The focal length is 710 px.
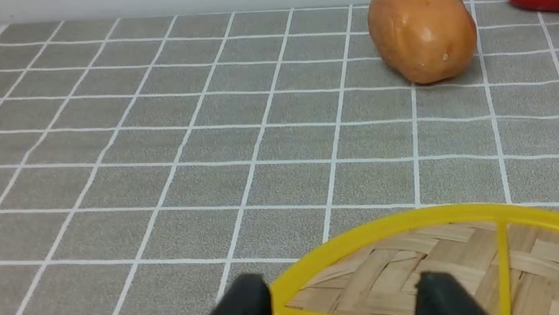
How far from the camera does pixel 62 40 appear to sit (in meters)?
0.59

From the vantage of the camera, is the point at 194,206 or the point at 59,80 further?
the point at 59,80

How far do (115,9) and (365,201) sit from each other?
1.082 feet

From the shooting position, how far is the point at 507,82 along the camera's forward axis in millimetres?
455

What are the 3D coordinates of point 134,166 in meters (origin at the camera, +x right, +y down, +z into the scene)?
(-0.086, 0.005, 0.433)

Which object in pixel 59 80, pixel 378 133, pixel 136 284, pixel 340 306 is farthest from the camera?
pixel 59 80

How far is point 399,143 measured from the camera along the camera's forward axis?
0.42 m

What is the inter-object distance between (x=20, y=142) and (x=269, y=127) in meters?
0.16

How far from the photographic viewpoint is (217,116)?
1.533ft

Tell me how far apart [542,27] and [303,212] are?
0.25 meters

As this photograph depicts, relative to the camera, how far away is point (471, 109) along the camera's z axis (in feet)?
1.43

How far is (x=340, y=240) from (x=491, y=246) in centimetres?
7.1

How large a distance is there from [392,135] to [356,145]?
24 mm

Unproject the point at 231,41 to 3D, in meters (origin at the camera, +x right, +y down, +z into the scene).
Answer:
(-0.037, -0.090, 0.551)

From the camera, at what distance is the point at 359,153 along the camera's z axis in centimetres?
41.4

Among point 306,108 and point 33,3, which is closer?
point 306,108

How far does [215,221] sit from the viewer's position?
38.4cm

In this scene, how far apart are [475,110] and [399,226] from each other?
0.13 metres

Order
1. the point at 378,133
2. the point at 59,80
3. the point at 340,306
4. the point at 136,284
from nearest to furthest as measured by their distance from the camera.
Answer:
the point at 340,306 < the point at 136,284 < the point at 378,133 < the point at 59,80

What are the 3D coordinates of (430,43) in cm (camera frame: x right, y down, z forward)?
(9.3, -7.0, 43.3)

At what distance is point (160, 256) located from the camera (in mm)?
368

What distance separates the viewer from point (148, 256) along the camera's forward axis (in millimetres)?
369

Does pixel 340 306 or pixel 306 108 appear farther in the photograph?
pixel 306 108
